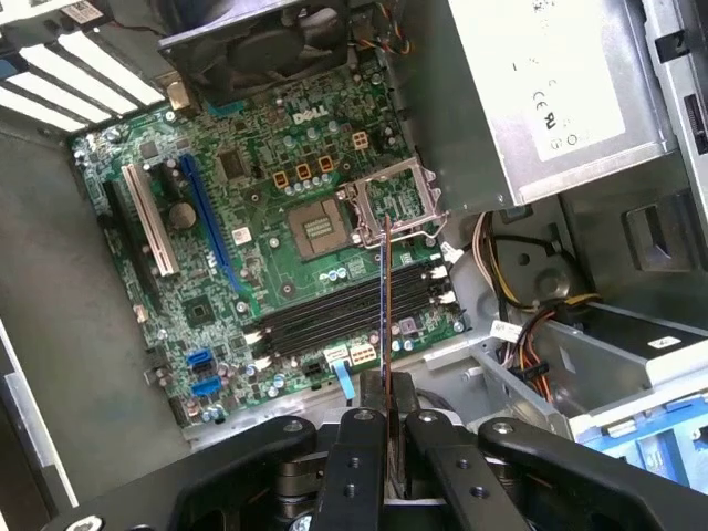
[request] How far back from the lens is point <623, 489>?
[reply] 0.082 m
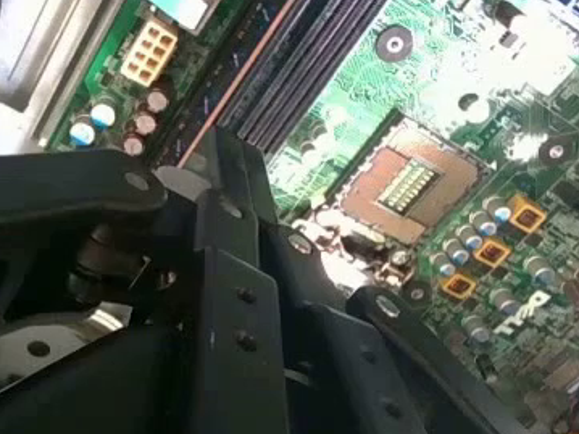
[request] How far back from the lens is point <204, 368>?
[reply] 0.074 m
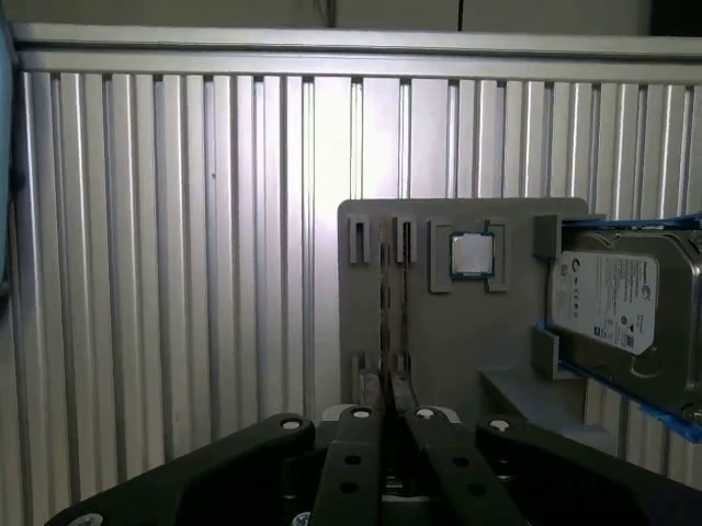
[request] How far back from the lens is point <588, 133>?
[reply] 0.354 m
